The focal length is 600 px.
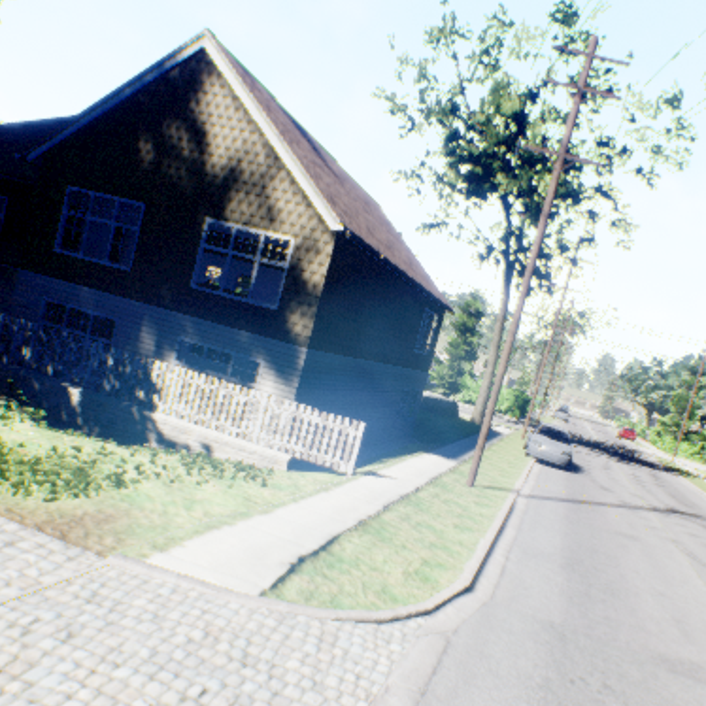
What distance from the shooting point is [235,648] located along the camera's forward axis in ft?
17.8

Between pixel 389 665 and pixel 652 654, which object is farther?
pixel 652 654

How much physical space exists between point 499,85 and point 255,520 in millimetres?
29091

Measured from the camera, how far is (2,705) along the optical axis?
4153mm

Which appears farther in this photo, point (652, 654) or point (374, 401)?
point (374, 401)

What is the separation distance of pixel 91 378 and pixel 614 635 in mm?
13852

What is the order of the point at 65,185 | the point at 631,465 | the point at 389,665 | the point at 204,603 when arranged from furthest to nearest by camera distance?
1. the point at 631,465
2. the point at 65,185
3. the point at 204,603
4. the point at 389,665

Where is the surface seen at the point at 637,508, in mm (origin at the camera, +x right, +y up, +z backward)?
(9826, -5380, -19536)

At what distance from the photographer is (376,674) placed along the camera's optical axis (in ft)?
18.0

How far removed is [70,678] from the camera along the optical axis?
456cm

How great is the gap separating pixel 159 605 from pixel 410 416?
2474 centimetres

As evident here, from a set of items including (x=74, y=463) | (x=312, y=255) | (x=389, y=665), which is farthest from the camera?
(x=312, y=255)

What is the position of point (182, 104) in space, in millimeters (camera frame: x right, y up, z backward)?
(-4846, 7133, -18967)

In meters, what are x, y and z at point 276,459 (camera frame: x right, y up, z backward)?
(-1.74, -2.56, -14.32)

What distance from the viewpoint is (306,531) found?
899 cm

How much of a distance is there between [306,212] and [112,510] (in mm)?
10994

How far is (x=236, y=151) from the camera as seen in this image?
18.2 m

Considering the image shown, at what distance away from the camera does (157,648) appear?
204 inches

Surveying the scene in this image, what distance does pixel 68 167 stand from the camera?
20.2 meters

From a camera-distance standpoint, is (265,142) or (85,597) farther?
(265,142)

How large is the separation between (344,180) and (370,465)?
1283cm

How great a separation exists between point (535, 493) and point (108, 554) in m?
13.7

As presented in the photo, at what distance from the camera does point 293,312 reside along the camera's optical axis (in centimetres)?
1727
